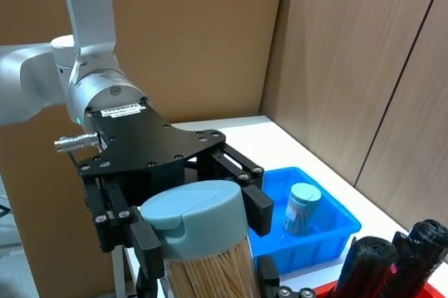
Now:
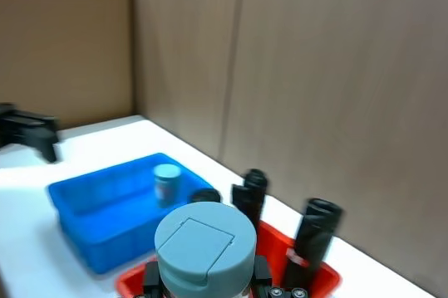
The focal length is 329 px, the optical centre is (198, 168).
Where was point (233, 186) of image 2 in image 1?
[398, 234]
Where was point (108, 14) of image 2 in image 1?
[255, 10]
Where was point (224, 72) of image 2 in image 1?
[384, 87]
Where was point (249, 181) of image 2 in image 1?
[424, 234]
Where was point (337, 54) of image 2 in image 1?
out of view
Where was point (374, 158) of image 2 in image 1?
out of view
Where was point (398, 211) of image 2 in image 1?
out of view
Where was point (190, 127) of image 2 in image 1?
[324, 140]
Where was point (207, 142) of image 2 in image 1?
[342, 160]
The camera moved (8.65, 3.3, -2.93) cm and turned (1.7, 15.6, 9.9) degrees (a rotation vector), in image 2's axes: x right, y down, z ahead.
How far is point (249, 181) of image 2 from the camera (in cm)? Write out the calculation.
Match in image 1: (424, 234)
Lens distortion: small
Without the rotation = (424, 234) rotated by (-1.7, -15.6, -9.9) degrees = (319, 207)
Shift in x = 319 − 249 = 70 px
Pixels from centre = 319 − 198 = 121 px
Depth = (focal length × move right − pixels from centre × move ahead) ÷ shift = (329 × 8.65 − 121 × (-2.93)) ÷ 70 = (2845.85 − (-354.53)) ÷ 70 = 3200.38 ÷ 70 = 45.7 cm
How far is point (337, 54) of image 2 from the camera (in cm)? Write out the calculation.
Match in image 1: out of view, so can't triangulate
Depth ≈ 50.7 cm
